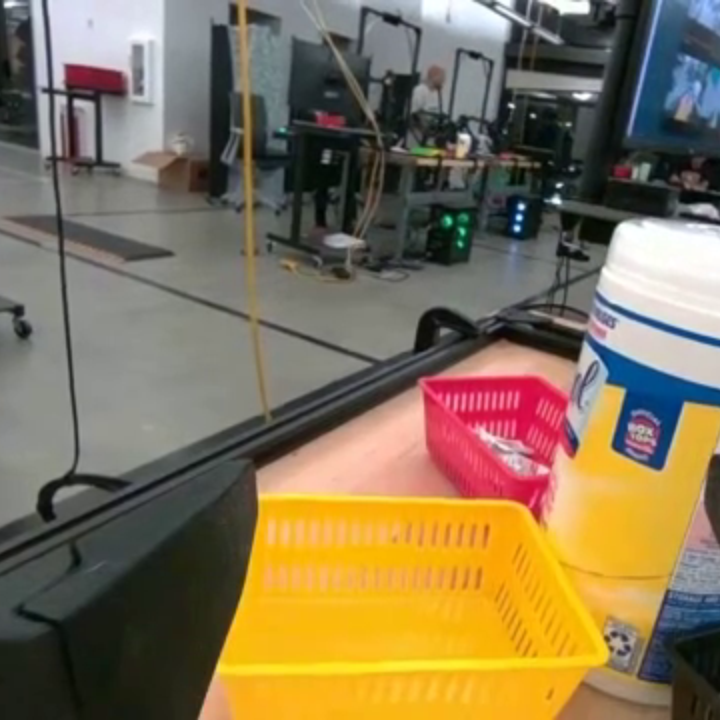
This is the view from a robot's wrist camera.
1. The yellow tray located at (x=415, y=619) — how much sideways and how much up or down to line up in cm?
1.2 cm to the left and 18.0 cm down
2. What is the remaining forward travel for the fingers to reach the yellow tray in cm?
17.2 cm
